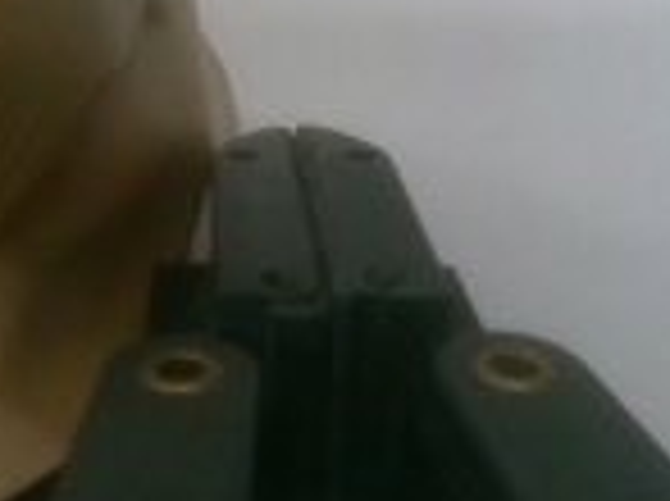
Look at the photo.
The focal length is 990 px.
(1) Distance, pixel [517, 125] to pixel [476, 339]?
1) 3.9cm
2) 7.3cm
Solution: 2
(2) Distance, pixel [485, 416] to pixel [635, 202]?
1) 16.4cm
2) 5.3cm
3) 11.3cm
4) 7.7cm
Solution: 4
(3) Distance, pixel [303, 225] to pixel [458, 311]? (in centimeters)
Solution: 1.5cm
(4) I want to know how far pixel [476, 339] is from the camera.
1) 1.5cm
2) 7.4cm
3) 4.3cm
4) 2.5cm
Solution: 2
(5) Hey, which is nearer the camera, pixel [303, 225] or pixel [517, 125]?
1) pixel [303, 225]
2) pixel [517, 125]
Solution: 1
